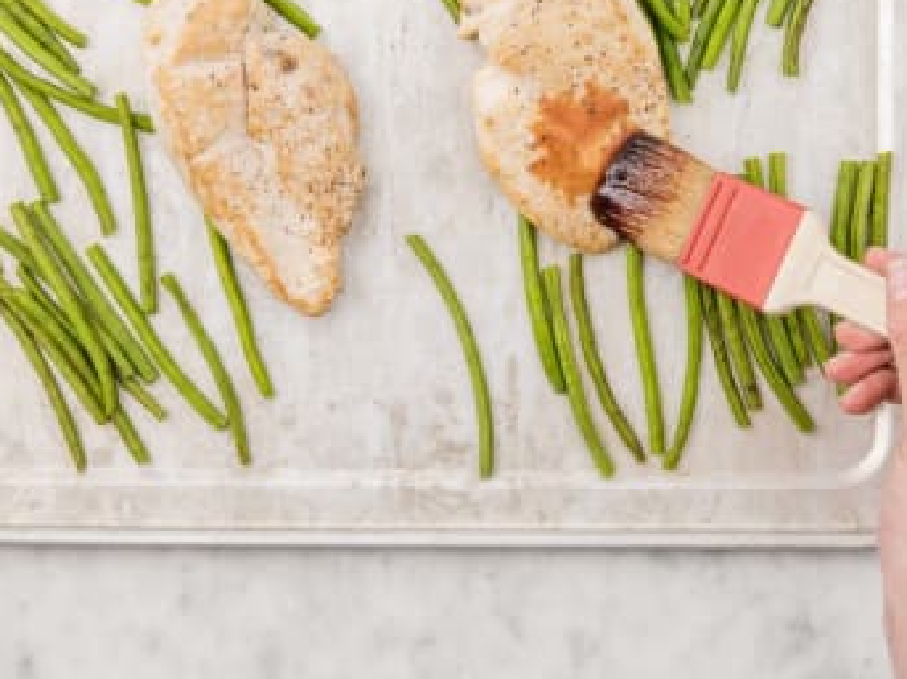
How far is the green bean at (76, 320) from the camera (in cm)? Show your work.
Opposite edges: (20, 204), (118, 413)
Physical span ~ 9.1 cm
Span in pixels = sqrt((118 - 20)**2 + (413 - 204)**2) = 231 px
Focal length ~ 2330 px
Distance = focal length * physical span / span in pixels = 2330 * 9.1 / 231 = 91.8 cm
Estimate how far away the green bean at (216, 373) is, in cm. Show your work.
Opposite edges: (169, 274), (251, 463)
Physical span ~ 8.1 cm
Span in pixels = sqrt((251 - 169)**2 + (463 - 274)**2) = 206 px
Distance = focal length * physical span / span in pixels = 2330 * 8.1 / 206 = 91.6 cm
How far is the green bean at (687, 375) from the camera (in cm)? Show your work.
Opposite edges: (695, 281), (677, 467)
Physical span ~ 7.4 cm
Span in pixels = sqrt((695 - 677)**2 + (467 - 281)**2) = 187 px
Distance = focal length * physical span / span in pixels = 2330 * 7.4 / 187 = 92.2 cm
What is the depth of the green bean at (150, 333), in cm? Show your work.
Opposite edges: (86, 250), (220, 429)
Physical span ~ 8.8 cm
Span in pixels = sqrt((220 - 86)**2 + (429 - 250)**2) = 224 px
Distance = focal length * physical span / span in pixels = 2330 * 8.8 / 224 = 91.5 cm
